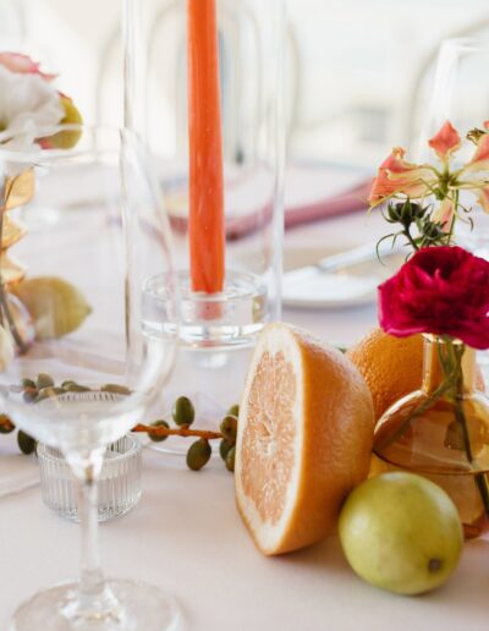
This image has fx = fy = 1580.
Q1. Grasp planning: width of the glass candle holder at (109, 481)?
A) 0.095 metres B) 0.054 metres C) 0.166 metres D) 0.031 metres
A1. B) 0.054 metres

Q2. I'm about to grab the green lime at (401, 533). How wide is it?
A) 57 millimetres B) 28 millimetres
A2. A) 57 millimetres

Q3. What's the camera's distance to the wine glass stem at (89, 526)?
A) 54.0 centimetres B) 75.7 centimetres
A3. B) 75.7 centimetres

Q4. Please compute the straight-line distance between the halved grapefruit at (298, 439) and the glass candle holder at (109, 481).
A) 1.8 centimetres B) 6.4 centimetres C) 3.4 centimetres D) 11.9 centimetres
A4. D) 11.9 centimetres

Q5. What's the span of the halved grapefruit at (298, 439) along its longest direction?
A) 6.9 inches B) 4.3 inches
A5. B) 4.3 inches

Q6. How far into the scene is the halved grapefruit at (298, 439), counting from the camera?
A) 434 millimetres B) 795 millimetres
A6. B) 795 millimetres

